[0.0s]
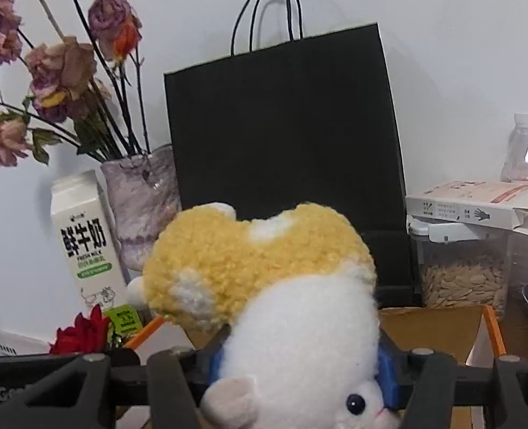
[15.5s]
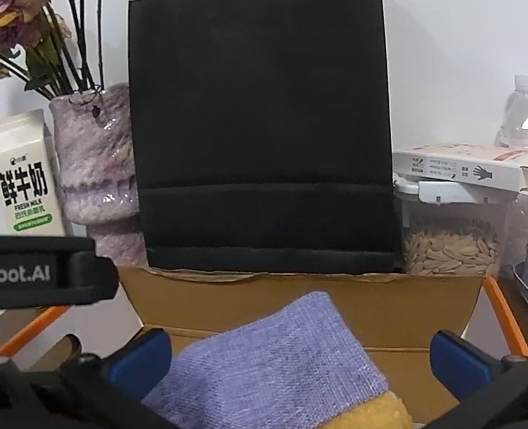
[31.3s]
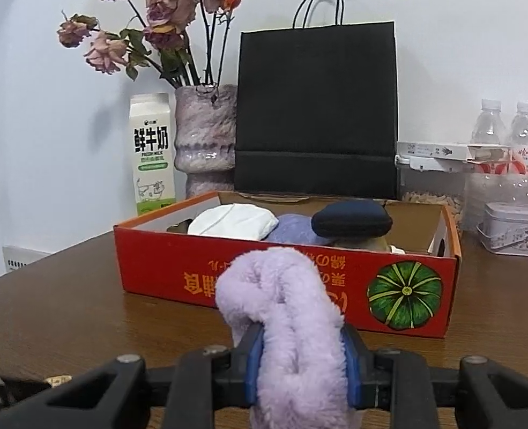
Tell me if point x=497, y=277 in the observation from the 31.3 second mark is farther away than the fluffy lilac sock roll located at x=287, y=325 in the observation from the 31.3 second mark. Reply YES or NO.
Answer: YES.
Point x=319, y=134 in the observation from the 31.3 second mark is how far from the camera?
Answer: I'd estimate 590 millimeters.
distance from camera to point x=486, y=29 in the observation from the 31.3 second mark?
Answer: Close to 552 millimeters.
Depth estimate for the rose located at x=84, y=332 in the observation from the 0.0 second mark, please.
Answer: The camera is 187 millimeters from the rose located at x=84, y=332 in the observation from the 0.0 second mark.
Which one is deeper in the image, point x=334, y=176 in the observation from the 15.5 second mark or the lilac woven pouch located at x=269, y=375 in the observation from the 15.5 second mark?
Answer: I'd go with point x=334, y=176 in the observation from the 15.5 second mark.
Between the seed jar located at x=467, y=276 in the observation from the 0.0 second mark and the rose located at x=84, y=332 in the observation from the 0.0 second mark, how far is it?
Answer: They're about 362 millimeters apart.
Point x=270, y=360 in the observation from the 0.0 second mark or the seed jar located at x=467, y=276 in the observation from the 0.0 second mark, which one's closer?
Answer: Point x=270, y=360 in the observation from the 0.0 second mark is closer.
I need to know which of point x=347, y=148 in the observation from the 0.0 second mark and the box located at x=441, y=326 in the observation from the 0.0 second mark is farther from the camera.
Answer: Point x=347, y=148 in the observation from the 0.0 second mark is further.
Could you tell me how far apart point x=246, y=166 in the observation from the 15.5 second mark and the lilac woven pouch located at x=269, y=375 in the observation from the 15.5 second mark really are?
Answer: Around 209 millimeters, point to point.
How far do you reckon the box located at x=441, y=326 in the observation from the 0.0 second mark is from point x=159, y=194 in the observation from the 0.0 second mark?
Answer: Around 351 millimeters.
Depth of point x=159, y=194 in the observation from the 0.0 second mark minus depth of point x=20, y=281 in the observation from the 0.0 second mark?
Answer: About -382 millimeters.
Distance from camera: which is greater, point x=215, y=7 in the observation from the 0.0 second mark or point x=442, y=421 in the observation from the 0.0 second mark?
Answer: Point x=215, y=7 in the observation from the 0.0 second mark.
